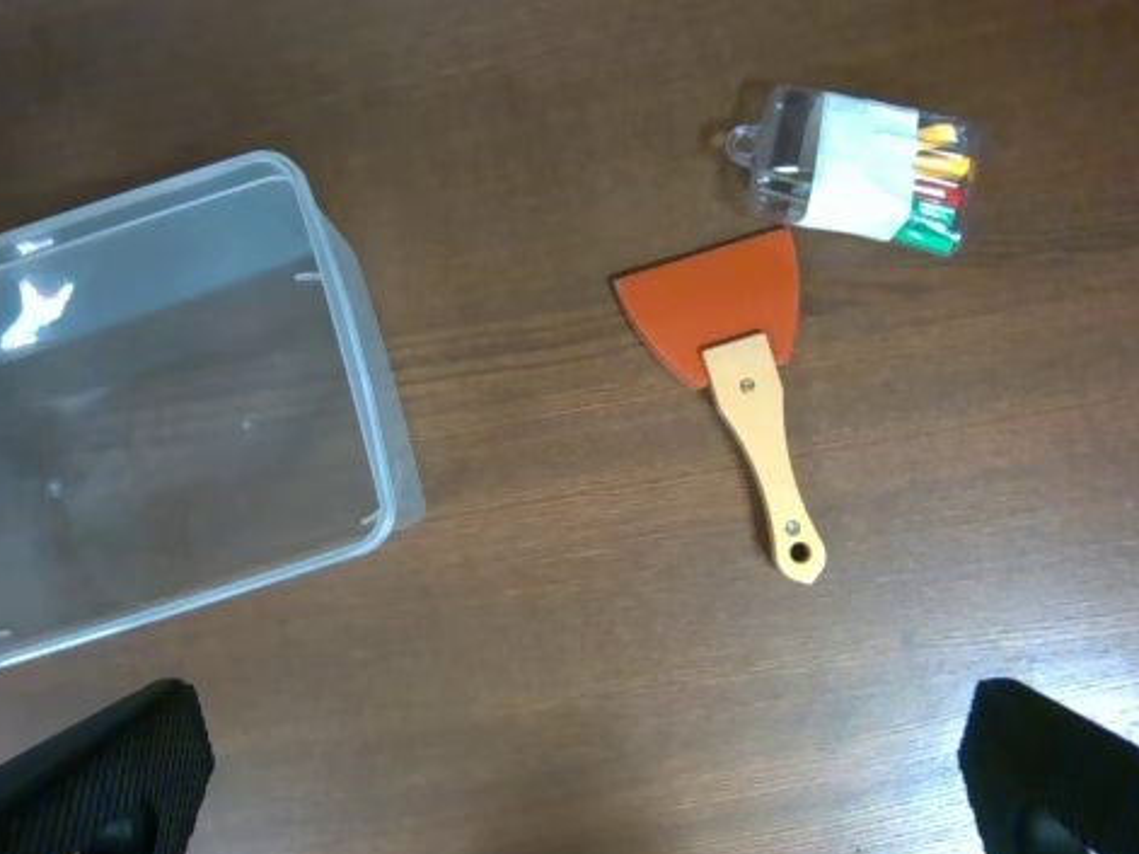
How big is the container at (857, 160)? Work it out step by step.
Physical span ≈ 12.6 cm
Edges: (726, 141), (968, 189)
Apparent span = sqrt((968 - 726)^2 + (189 - 141)^2) = 247 px
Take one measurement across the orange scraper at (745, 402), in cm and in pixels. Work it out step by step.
Physical span ≈ 18.0 cm
Edges: (700, 253), (800, 581)
Apparent span = sqrt((800 - 700)^2 + (581 - 253)^2) = 343 px
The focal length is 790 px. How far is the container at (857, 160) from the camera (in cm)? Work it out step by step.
Distance from the camera = focal length * physical span / apparent span = 790 * 12.6 / 247 = 40.3 cm
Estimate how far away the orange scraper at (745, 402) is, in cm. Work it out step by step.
Distance from the camera = focal length * physical span / apparent span = 790 * 18.0 / 343 = 41.5 cm
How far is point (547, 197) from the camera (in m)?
0.440
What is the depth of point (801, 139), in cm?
40.2
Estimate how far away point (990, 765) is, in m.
0.088
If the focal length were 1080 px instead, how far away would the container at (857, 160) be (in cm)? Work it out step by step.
Distance from the camera = focal length * physical span / apparent span = 1080 * 12.6 / 247 = 55.1 cm
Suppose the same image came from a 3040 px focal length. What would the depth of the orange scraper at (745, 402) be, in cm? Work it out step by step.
Distance from the camera = focal length * physical span / apparent span = 3040 * 18.0 / 343 = 159.5 cm
